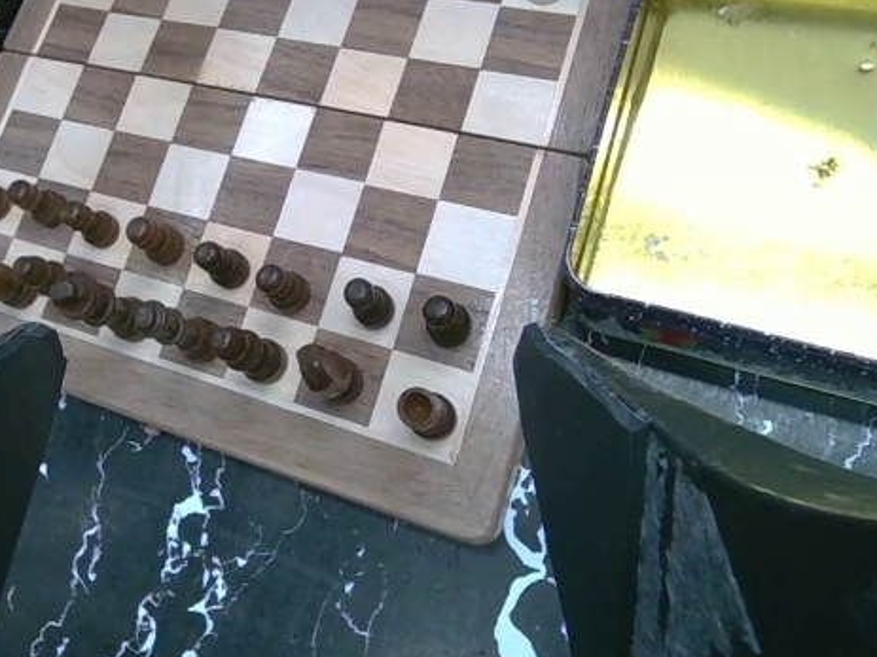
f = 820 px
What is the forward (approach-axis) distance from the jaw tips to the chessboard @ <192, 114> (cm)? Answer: The chessboard @ <192, 114> is 19.4 centimetres ahead.
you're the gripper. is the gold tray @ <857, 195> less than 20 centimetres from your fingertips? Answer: No.
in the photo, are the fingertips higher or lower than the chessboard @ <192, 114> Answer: In the photo, the fingertips appear lower than the chessboard @ <192, 114>.
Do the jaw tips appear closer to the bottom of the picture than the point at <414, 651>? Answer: No.
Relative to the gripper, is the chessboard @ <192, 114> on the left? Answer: Yes.
